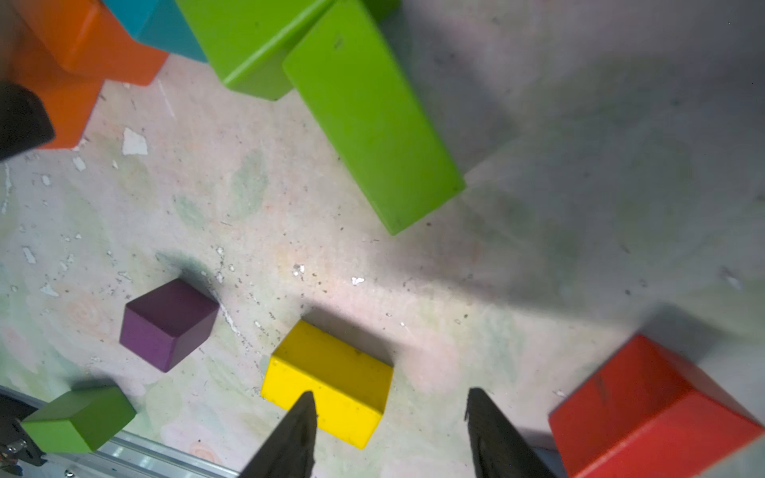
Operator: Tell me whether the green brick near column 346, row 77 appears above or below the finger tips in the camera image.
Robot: above
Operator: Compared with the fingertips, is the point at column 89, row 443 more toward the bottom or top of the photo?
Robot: bottom
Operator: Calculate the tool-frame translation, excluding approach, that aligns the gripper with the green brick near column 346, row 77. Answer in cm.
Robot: left by 1.2 cm / up by 9.4 cm
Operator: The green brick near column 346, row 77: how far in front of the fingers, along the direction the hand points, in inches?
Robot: 1.1 in
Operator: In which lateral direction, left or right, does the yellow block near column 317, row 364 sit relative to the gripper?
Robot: left
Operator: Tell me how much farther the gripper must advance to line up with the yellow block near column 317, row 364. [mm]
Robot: 29 mm
